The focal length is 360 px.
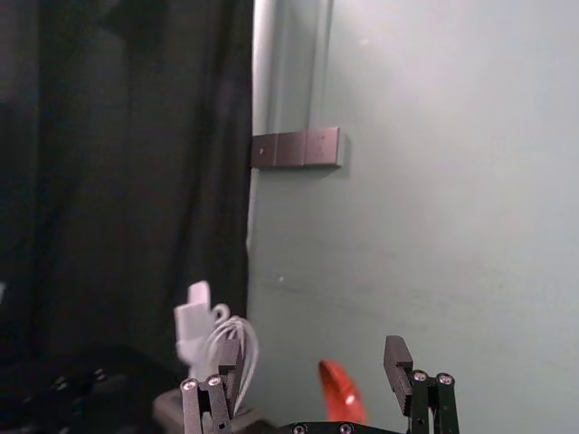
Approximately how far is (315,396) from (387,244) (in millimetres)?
407

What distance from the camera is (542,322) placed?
60.4 centimetres

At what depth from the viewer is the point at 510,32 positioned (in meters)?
0.650

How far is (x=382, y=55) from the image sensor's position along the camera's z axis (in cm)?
79.0

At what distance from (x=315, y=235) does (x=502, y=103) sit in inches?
18.49

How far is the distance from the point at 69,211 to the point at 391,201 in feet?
2.211

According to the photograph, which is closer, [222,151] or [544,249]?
[544,249]

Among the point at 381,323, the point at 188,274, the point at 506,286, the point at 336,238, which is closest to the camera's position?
the point at 506,286

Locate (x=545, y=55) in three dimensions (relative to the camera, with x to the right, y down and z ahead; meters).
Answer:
(0.450, -0.284, 0.618)

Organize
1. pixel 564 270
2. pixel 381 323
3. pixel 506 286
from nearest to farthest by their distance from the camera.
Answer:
pixel 564 270
pixel 506 286
pixel 381 323

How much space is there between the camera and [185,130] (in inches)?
33.93

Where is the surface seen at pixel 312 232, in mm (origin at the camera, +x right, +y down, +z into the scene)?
(58, 37, 874)

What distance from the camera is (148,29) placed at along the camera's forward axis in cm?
79.7

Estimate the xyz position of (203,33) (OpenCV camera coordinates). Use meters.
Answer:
(-0.212, -0.456, 0.876)

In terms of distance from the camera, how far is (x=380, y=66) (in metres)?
0.792

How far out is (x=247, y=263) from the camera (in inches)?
38.21

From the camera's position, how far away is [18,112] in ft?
2.146

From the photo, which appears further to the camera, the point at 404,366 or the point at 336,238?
the point at 336,238

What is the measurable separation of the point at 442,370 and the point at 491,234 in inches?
11.02

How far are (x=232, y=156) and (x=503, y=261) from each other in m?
0.653

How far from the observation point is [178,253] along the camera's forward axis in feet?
2.889

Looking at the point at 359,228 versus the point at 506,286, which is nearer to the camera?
the point at 506,286

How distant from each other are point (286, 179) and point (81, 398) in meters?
0.652
